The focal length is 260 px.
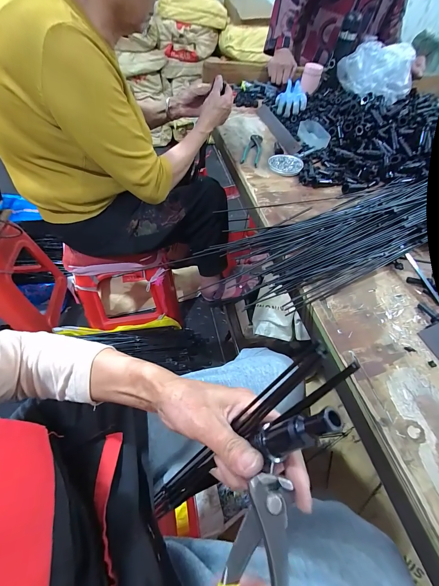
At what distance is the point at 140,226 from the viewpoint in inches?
27.51

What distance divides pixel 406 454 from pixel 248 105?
40.66 inches

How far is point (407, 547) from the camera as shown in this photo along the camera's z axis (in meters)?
0.745

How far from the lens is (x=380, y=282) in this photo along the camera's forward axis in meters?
0.458

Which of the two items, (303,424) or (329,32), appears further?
(329,32)

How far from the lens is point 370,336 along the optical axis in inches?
15.36

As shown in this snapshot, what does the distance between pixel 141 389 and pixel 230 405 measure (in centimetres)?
10.0

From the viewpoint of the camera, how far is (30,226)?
1.316 meters

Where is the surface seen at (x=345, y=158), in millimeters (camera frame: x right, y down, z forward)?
(322, -344, 657)

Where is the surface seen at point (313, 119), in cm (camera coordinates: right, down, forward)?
(29.3, -53.7, 79.5)

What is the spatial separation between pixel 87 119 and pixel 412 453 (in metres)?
0.719

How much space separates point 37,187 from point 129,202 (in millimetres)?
202

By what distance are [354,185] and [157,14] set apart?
1.833 metres

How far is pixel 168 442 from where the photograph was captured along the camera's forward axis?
37.0 cm

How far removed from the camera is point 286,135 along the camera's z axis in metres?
0.758

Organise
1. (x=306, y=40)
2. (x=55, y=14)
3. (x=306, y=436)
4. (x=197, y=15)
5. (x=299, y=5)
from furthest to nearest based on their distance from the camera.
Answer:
(x=197, y=15), (x=306, y=40), (x=299, y=5), (x=55, y=14), (x=306, y=436)

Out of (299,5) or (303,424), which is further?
(299,5)

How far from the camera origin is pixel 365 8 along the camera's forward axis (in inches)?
34.46

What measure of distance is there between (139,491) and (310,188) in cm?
66.2

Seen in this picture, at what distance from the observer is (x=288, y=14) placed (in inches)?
34.71

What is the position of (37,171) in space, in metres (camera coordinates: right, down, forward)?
(-0.405, -0.271, 0.571)

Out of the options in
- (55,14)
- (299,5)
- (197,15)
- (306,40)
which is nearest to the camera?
(55,14)

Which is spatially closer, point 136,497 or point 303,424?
point 303,424
